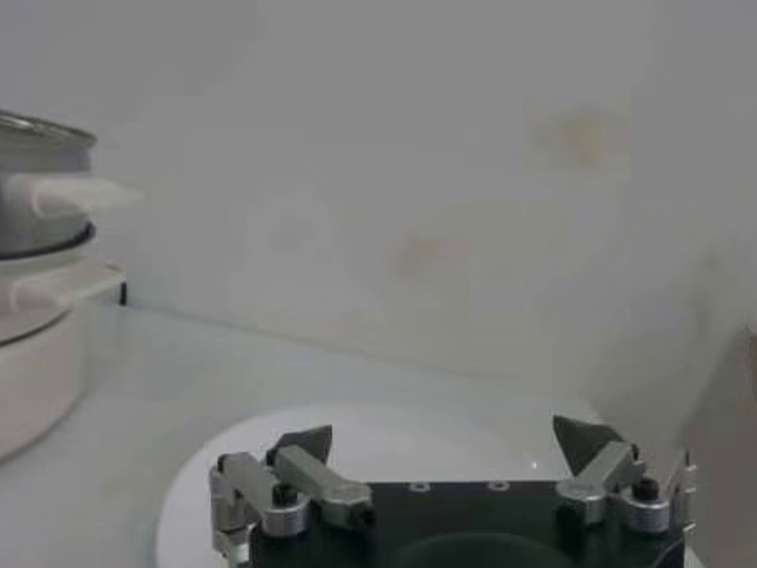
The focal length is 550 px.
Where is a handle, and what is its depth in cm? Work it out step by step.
Pixel: (48, 195)
Opposite edges: (5, 196), (141, 196)
Size in pixels = 141 - 5 = 136 px
Physical size: about 8.7 cm
Depth = focal length * physical size / size in pixels = 550 * 8.7 / 136 = 35.2 cm
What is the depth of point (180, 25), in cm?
63.3
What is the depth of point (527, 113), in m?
0.648
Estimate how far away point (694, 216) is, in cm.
67.6
